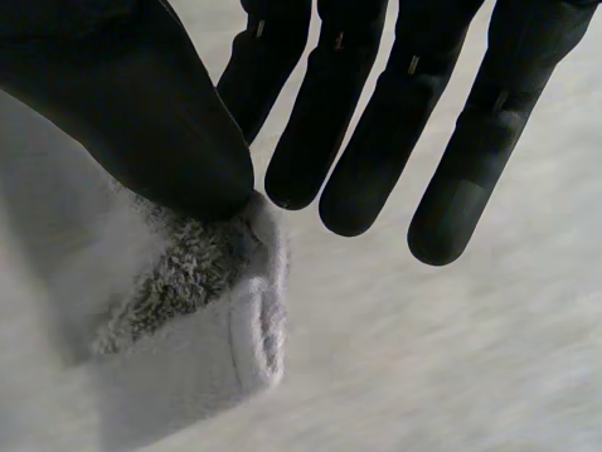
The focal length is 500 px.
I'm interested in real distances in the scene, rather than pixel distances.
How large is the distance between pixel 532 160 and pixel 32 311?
59.6 cm

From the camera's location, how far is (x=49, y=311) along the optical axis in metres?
0.496

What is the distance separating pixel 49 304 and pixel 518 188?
1.803 feet

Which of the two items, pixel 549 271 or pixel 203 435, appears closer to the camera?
pixel 203 435

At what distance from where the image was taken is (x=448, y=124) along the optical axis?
60.0 centimetres

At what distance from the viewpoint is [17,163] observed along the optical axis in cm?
50.0

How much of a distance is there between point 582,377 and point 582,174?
0.253m

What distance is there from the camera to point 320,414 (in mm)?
545

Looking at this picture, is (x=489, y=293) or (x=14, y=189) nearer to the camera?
(x=14, y=189)

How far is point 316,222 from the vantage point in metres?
0.559

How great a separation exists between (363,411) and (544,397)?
0.757ft

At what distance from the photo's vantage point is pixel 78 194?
1.673 feet

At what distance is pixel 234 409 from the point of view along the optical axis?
52.6cm

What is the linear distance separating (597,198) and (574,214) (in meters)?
0.039

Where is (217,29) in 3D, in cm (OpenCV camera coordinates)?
(-9.2, -21.6, 55.2)

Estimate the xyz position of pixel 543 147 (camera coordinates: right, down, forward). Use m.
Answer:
(0.299, -0.096, 0.624)

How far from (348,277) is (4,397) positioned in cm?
38.0

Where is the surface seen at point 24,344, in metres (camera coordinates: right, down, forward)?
(-0.282, 0.121, 0.489)

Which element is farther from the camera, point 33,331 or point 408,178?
point 408,178

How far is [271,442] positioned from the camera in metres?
0.531

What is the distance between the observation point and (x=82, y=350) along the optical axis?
50.0 centimetres
